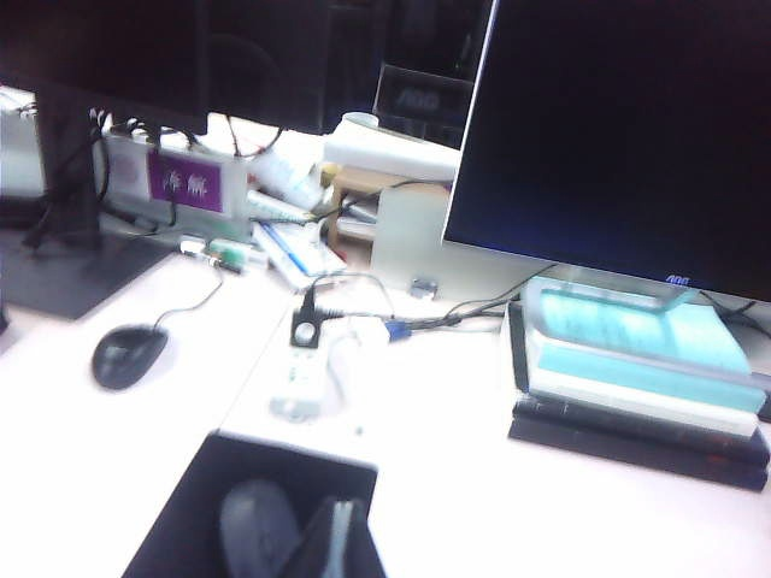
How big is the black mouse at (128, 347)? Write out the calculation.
True size ≈ 8.2 cm
Edges: (104, 385), (144, 325)
Size in pixels = √((144 − 104)² + (385 − 325)²) = 72 px
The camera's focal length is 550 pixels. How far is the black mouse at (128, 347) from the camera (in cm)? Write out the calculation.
Distance from the camera = focal length × true size ÷ size in pixels = 550 × 8.2 ÷ 72 = 62.6 cm
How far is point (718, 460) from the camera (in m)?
0.607
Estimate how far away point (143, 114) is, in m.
0.623
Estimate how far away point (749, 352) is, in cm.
83.1
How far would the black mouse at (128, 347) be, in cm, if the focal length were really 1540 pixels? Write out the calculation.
Distance from the camera = focal length × true size ÷ size in pixels = 1540 × 8.2 ÷ 72 = 175.4 cm
